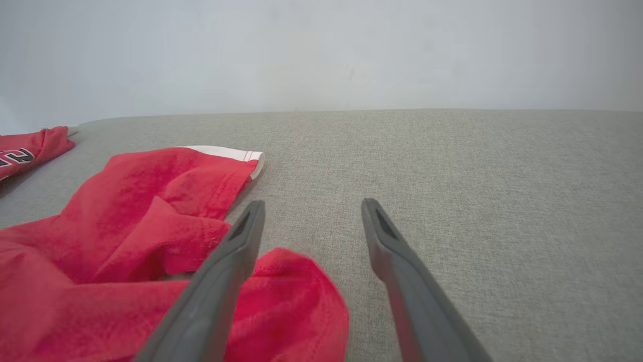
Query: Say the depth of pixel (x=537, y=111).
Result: 11.2 inches
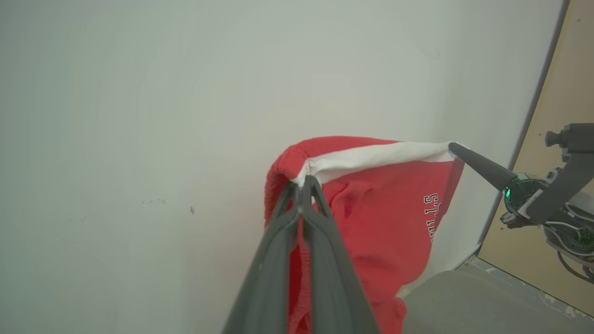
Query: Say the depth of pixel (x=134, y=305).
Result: 9.8 inches
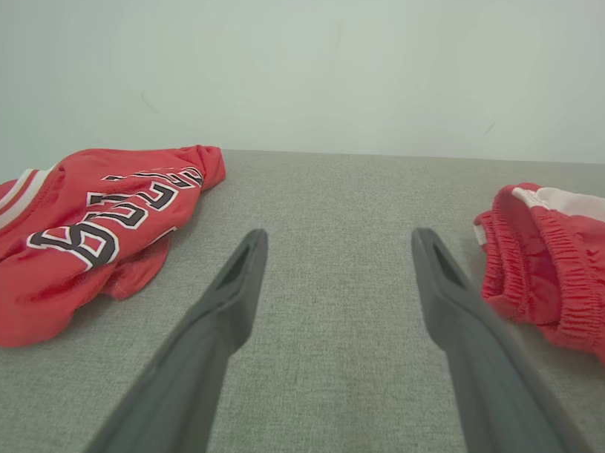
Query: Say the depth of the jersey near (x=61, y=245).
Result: 9.2 inches
